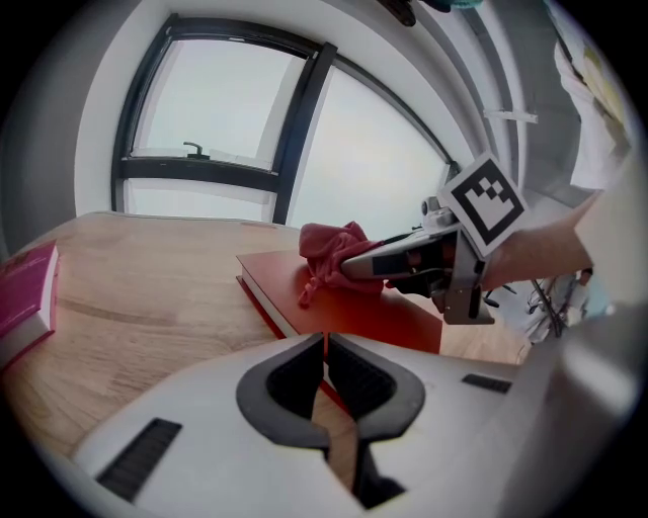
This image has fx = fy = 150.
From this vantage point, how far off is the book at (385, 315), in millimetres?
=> Close to 152 mm.
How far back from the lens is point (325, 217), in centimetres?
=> It's roughly 101.0 cm from the lens.
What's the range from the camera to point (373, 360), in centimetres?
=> The camera is 6.5 cm from point (373, 360).
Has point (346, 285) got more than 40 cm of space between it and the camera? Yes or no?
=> No.
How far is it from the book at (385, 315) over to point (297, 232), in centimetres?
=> Around 42.9 cm, point to point.
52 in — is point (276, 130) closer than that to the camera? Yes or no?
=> Yes.
